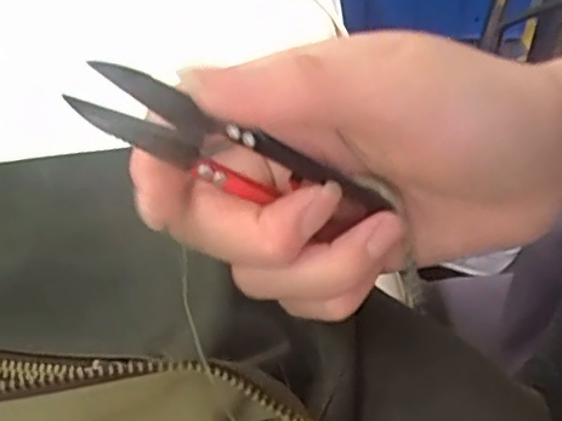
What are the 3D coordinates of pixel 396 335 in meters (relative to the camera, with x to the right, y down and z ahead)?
(0.042, 0.045, 0.260)

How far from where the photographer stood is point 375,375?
0.807 ft

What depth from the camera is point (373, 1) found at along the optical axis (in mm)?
1630

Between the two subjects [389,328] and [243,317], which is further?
[389,328]

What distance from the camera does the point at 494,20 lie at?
1707mm

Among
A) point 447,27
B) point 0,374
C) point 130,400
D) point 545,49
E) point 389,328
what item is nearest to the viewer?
point 130,400

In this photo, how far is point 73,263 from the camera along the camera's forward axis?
10.58 inches

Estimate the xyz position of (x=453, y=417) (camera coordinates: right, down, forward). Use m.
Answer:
(0.057, 0.068, 0.235)

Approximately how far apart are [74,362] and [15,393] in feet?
0.18

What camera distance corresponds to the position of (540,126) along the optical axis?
19.9cm

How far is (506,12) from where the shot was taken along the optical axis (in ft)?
5.43

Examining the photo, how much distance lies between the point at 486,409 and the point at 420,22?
62.02 inches

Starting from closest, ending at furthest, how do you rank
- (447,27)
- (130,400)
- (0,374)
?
1. (130,400)
2. (0,374)
3. (447,27)

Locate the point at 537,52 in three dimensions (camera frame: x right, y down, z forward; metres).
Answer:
(0.509, -0.313, 1.432)

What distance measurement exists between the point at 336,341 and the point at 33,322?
0.10 meters

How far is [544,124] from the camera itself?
0.654 feet

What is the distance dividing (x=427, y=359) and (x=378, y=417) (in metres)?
0.03

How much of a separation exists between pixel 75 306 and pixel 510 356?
29.3 cm

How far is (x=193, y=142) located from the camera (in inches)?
7.64

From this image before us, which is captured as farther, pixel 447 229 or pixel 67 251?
pixel 67 251

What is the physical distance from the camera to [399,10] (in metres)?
1.68

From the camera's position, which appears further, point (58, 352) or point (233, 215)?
point (58, 352)

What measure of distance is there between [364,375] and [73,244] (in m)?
0.12
